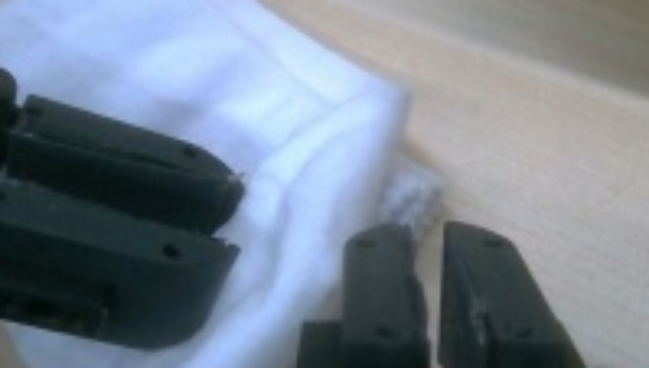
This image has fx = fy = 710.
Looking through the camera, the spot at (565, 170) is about 5.9 inches away.
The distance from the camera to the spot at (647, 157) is 5.7 inches.
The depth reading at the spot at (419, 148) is 6.4 inches.
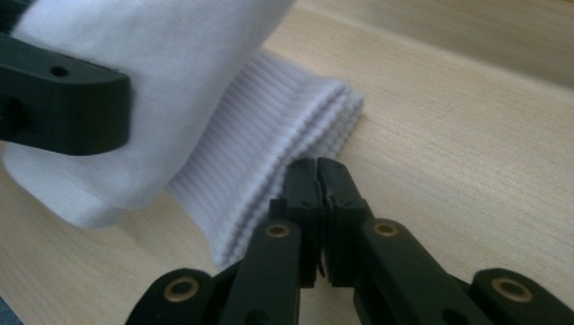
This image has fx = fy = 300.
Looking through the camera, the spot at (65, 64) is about 2.4 inches away.
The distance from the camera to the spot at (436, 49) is 4.5 inches.
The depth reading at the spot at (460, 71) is 4.4 inches.
